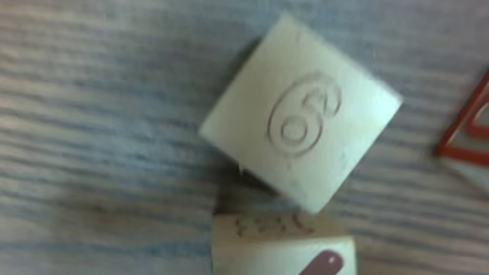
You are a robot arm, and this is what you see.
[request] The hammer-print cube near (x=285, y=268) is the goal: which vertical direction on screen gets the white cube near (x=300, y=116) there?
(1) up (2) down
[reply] (2) down
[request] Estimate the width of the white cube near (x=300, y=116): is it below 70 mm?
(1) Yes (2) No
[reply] (1) Yes
